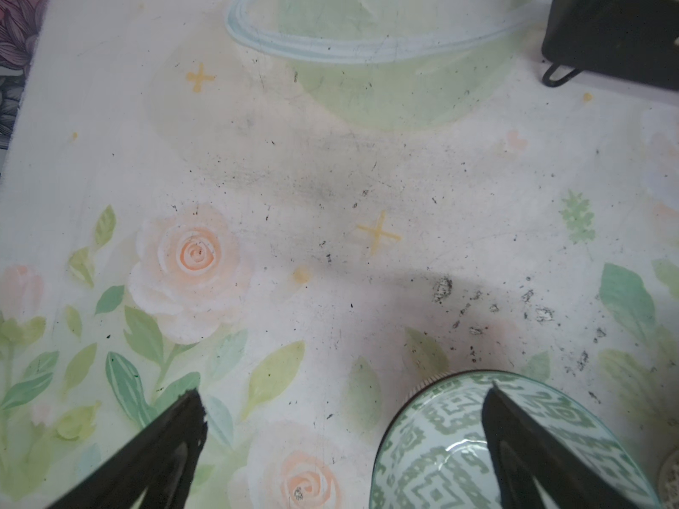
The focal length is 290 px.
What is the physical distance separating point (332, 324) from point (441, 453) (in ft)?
0.323

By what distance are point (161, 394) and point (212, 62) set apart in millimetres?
245

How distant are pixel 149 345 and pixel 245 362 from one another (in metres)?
0.075

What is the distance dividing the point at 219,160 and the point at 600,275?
288mm

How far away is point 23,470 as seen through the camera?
22.3cm

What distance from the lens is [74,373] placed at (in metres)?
0.224

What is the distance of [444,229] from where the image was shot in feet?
0.673

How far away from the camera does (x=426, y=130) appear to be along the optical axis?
0.210m

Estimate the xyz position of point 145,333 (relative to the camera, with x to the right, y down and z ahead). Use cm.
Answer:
(-14.7, 5.6, 22.1)

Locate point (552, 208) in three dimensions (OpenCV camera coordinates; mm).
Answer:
(151, -31, 199)

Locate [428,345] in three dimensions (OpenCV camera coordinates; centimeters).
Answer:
(6.3, 6.0, 20.2)

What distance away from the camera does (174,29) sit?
9.22 inches

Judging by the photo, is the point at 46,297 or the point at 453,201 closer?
the point at 453,201

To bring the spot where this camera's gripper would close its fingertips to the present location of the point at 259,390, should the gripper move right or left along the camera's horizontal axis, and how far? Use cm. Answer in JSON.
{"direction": "left", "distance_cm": 5.8}

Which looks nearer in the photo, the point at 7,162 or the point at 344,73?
the point at 344,73

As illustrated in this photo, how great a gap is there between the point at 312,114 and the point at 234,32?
0.309ft

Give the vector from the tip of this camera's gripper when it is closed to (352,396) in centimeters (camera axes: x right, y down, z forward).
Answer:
(0.8, 4.5, 10.9)

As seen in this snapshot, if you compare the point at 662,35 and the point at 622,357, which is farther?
the point at 622,357

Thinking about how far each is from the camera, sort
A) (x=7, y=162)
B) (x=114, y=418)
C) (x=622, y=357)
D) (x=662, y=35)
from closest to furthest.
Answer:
(x=662, y=35)
(x=622, y=357)
(x=114, y=418)
(x=7, y=162)

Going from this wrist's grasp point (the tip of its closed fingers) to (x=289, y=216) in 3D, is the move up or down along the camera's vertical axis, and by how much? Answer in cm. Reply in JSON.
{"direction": "up", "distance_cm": 7.5}

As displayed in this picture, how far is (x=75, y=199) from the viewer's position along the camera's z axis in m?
0.233

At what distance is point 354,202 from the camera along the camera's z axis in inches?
8.35

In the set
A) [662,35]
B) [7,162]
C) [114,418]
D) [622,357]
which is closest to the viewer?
[662,35]

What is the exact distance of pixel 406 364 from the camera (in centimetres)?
20.2

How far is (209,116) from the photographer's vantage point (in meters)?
0.227

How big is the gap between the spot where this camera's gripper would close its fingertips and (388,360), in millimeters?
115

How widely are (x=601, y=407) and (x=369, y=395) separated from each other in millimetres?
153
